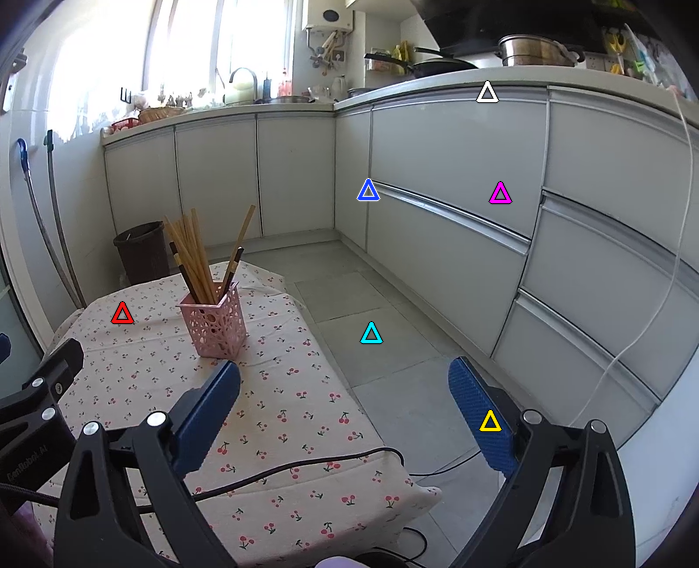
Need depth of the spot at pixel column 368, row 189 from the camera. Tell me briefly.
Estimated at 42 in.
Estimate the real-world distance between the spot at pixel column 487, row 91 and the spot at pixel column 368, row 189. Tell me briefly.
Straight line: 27 in.
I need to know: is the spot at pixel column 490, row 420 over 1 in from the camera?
Yes.
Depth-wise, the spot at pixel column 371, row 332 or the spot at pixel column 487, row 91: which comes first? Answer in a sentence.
The nearer one is the spot at pixel column 487, row 91.
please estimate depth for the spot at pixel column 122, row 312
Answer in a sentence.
I'd estimate 18 in.
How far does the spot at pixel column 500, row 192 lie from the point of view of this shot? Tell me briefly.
Estimated at 19 in.
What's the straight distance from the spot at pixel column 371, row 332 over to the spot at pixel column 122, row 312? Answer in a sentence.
They're about 28 in apart.
